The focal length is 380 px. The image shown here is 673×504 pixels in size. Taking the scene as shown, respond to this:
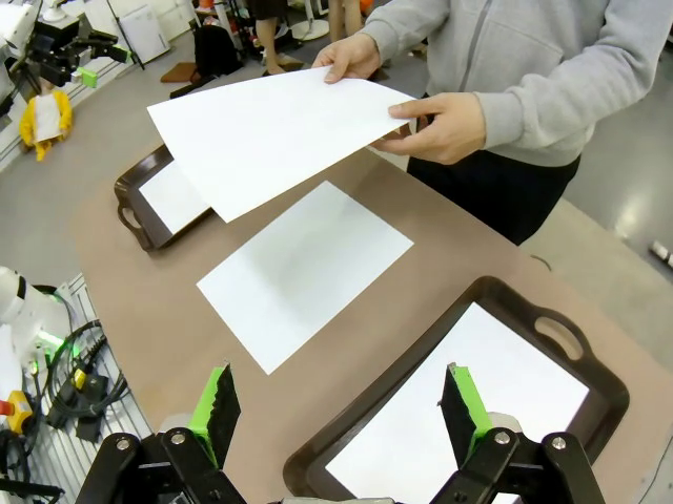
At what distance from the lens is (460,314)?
0.496 meters

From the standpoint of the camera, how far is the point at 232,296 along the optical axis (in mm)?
580

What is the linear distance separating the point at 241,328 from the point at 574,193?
5.760 feet

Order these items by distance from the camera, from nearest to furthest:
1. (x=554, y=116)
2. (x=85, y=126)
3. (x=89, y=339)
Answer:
(x=554, y=116) → (x=89, y=339) → (x=85, y=126)

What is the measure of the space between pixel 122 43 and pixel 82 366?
399.2 centimetres

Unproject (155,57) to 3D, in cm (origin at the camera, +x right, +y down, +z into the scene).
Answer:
(-199.3, -224.2, 334.0)

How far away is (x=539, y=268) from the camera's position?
0.523m

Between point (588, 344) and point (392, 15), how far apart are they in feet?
1.887

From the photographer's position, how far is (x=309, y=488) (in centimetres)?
40.9

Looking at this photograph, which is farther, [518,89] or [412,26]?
[412,26]

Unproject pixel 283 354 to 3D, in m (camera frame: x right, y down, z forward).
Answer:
(-0.078, 0.128, 0.519)

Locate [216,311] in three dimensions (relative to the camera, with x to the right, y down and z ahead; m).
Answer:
(-0.193, 0.075, 0.572)

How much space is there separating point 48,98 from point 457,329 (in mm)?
4107

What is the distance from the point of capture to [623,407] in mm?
367

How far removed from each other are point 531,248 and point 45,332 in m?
1.738

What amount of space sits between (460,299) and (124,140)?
9.706 feet

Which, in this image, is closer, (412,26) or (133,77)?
(412,26)

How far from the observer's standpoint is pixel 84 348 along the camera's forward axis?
67.7cm

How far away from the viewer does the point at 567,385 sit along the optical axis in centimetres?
42.0

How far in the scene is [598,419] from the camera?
385mm

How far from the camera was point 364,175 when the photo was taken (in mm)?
670

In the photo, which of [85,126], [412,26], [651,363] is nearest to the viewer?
[651,363]

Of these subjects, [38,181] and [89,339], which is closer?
[89,339]
